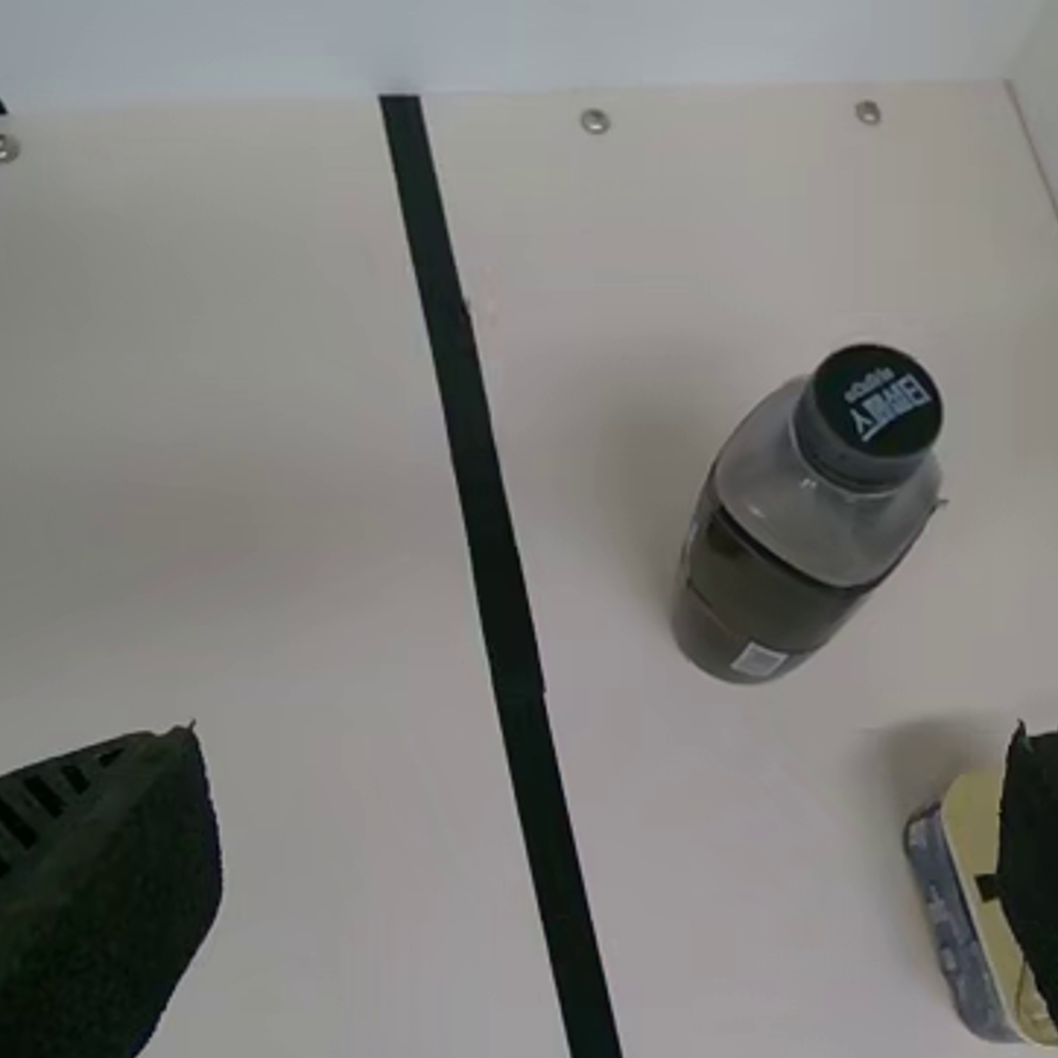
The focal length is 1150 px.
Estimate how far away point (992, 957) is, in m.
0.40
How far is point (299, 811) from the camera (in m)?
0.42
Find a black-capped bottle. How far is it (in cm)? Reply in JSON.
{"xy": [822, 489], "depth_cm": 33.7}
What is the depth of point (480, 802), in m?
0.43
